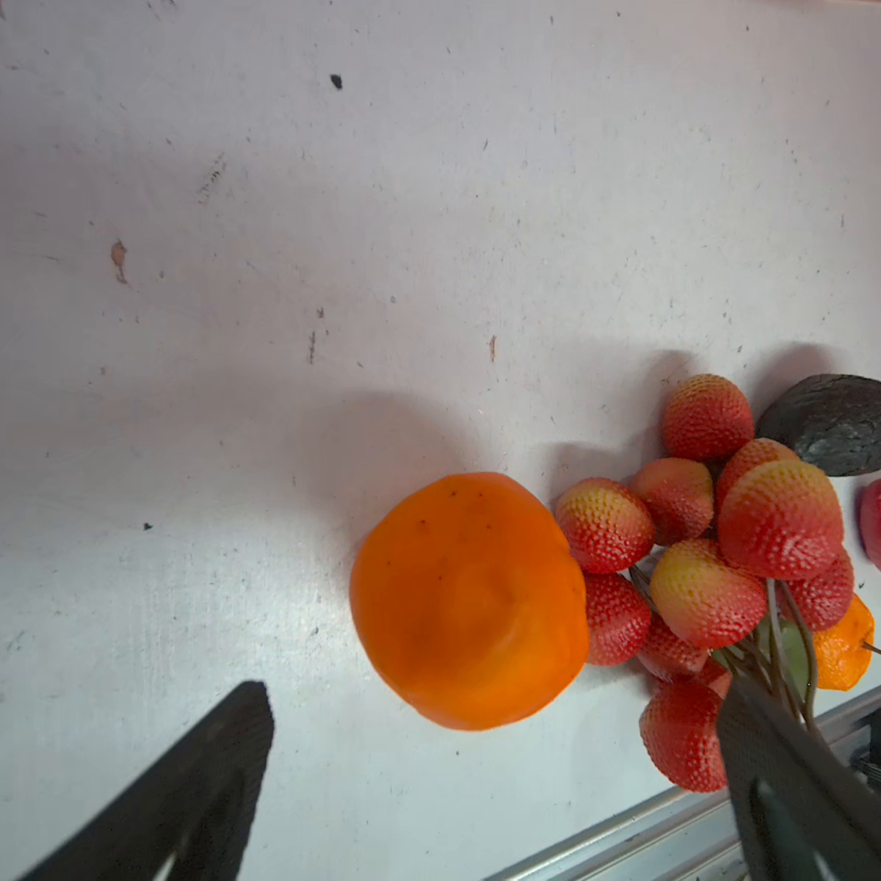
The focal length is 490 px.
Suppose this picture is shown in an ordinary, unmirrored preview. Does the strawberry at [603, 515] appear on the right or left side of the dark avocado?
Left

Split the photo with one vertical cut so the strawberry at [603, 515] and the dark avocado land in different parts: is the strawberry at [603, 515] in the right or left part?
Left

